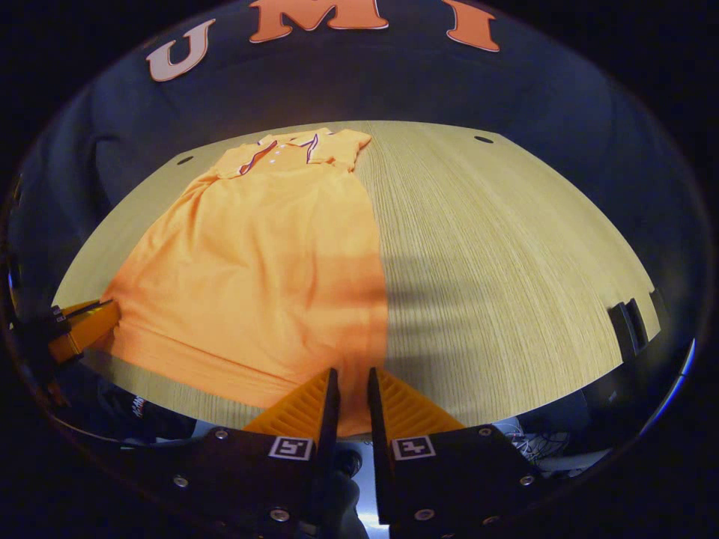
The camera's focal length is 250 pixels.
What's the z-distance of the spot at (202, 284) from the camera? 18.0 centimetres
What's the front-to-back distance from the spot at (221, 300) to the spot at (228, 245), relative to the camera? 4.0 centimetres
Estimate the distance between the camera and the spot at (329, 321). 16.3 centimetres
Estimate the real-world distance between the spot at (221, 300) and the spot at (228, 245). 7.1 centimetres
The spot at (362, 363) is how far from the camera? 14.6 centimetres
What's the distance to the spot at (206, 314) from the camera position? 16.2 centimetres
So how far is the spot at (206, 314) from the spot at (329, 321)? 10.2 centimetres
